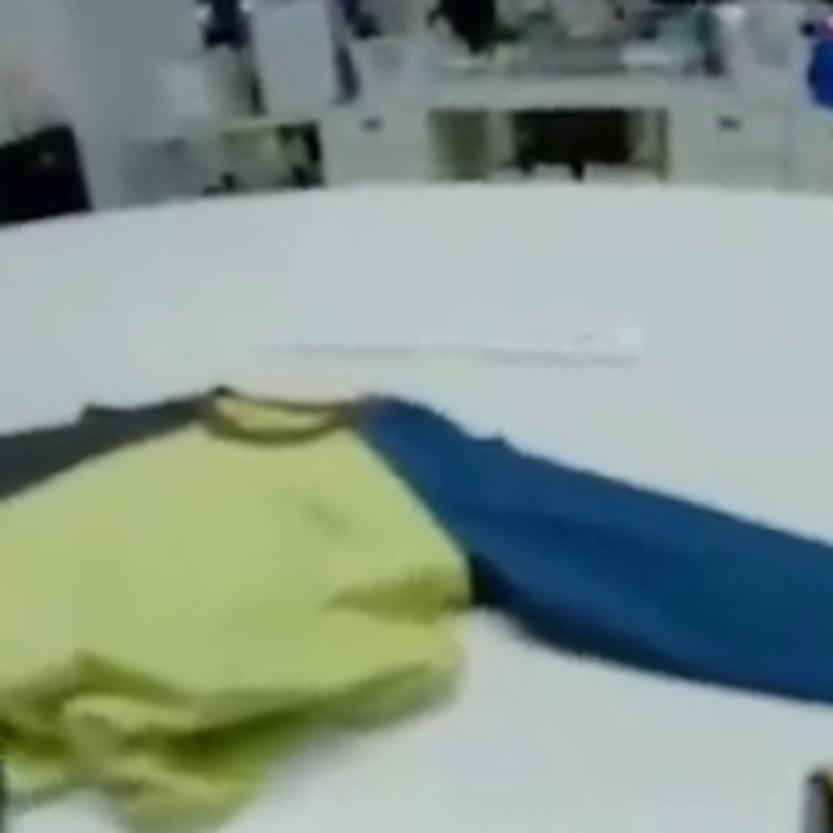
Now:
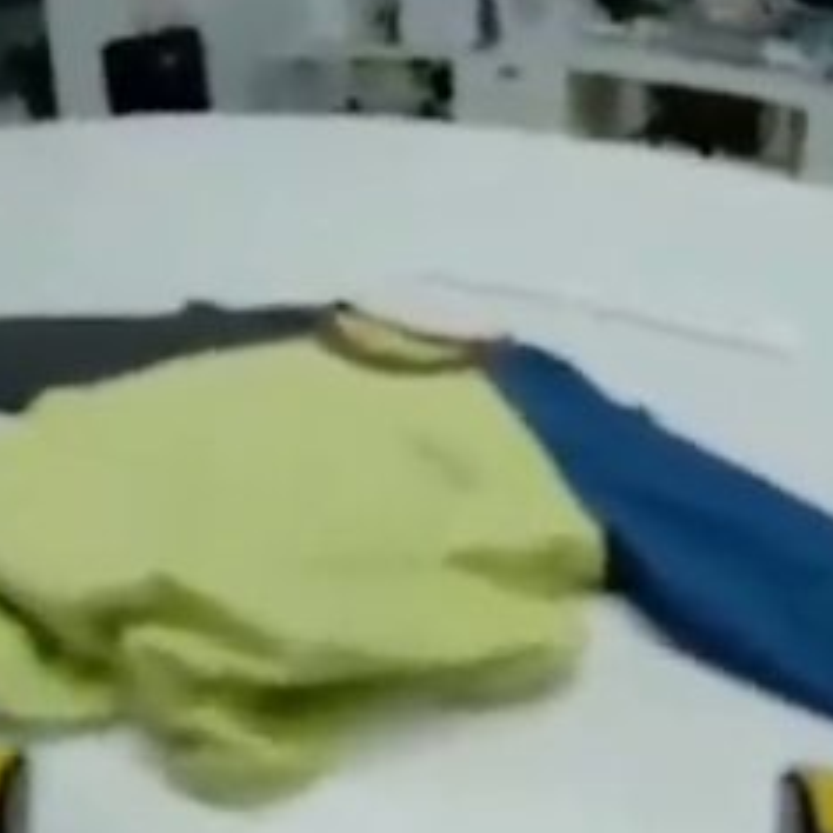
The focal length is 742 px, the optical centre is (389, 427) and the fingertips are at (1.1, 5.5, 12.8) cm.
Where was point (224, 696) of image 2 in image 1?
[151, 746]
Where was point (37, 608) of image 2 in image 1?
out of view
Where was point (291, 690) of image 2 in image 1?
[202, 733]
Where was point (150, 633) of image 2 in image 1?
[82, 703]
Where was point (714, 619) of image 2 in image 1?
[584, 615]
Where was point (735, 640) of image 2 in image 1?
[607, 630]
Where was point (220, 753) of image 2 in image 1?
[156, 795]
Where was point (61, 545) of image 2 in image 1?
out of view
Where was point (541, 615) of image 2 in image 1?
[417, 638]
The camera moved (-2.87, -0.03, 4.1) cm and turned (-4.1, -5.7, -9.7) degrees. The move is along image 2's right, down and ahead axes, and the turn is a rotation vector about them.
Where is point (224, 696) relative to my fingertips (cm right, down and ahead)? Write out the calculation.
In image 1: (151, 746)
Lens distortion: too large to triangulate
Depth by eye: about 23.1 cm
Right of the camera: about -5.5 cm
Down from the camera: about 8.9 cm
From the fingertips = (right, down, depth) - fingertips = (-5.5, 8.9, 23.1) - (1.1, 5.5, 12.8) = (-6.6, 3.4, 10.3) cm
If I closed now, would that point be between the fingertips? no
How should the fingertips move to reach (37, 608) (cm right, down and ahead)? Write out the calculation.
In image 1: out of view, so can't triangulate
Depth by eye: about 25.8 cm
Right of the camera: about -13.7 cm
Down from the camera: about 7.0 cm
From the fingertips = (right, down, depth) - fingertips = (-13.7, 7.0, 25.8) - (1.1, 5.5, 12.8) = (-14.8, 1.5, 13.0) cm
If I closed now, would that point be between the fingertips? no
